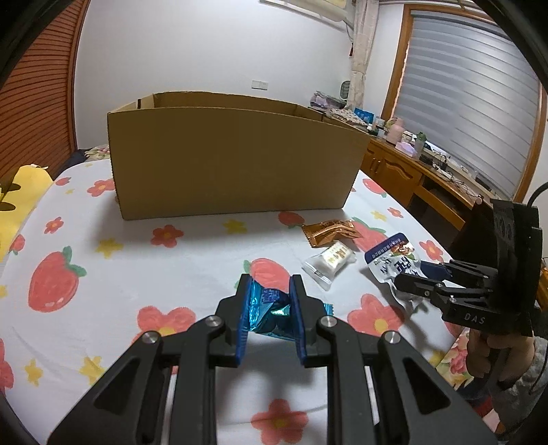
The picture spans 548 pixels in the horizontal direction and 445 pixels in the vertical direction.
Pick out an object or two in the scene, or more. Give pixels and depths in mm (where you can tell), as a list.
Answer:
- cluttered wooden cabinet (404, 164): 1171 mm
- shiny blue foil packet (265, 303): 111 mm
- open cardboard box (233, 164): 204 mm
- pouch (390, 258): 198 mm
- flowered bedsheet (137, 260): 163 mm
- yellow pillow (17, 205)

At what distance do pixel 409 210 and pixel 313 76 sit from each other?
1.74m

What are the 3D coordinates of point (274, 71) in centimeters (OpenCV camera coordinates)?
(2.4, -158.1, 171.6)

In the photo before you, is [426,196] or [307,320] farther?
[426,196]

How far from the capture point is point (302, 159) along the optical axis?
0.23 m

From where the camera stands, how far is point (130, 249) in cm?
17.0

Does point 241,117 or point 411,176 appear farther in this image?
point 411,176

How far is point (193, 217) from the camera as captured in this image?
22.7 centimetres

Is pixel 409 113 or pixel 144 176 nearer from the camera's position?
pixel 144 176

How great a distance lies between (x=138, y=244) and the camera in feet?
0.58

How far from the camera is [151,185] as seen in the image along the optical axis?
0.18 metres

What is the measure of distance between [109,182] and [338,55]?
2627 mm

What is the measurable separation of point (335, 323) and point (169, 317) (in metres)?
0.12

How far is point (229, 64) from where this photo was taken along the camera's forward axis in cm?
152.6

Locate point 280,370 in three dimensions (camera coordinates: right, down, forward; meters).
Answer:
(0.005, 0.097, 0.118)

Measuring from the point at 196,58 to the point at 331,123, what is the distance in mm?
1903

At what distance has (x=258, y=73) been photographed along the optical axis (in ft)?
5.50

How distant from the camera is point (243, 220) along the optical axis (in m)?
0.24
